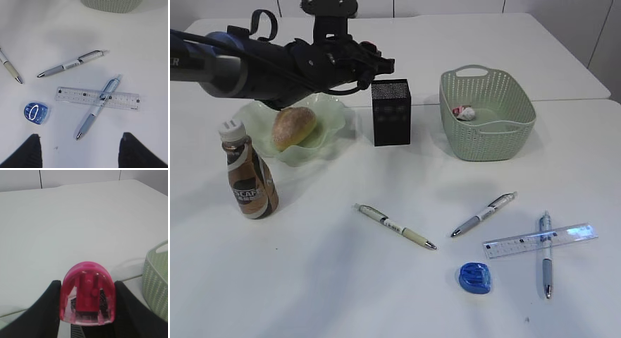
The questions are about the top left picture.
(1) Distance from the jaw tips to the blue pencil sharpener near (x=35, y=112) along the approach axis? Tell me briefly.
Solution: 0.245 m more.
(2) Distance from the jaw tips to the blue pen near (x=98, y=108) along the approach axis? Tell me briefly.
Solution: 0.247 m more.
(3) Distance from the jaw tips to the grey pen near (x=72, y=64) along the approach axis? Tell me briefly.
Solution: 0.302 m more.
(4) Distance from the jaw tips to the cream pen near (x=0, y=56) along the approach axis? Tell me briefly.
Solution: 0.327 m more.
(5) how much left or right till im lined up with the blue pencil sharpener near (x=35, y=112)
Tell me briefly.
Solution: Looks like 0.075 m to the left.
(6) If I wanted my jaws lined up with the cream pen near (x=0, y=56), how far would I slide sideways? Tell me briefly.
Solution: Estimate: 0.152 m to the left.
